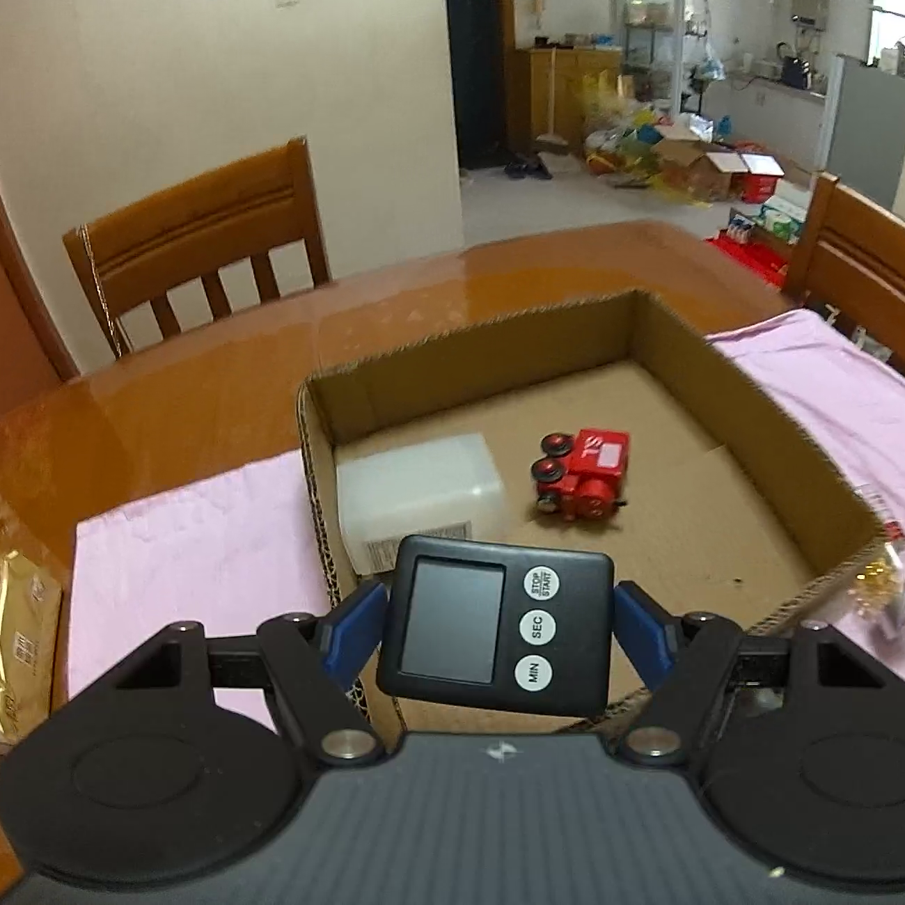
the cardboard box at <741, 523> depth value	28.2cm
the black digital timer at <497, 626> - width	6.1cm
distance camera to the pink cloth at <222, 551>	29.6cm
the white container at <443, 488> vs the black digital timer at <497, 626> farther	the white container
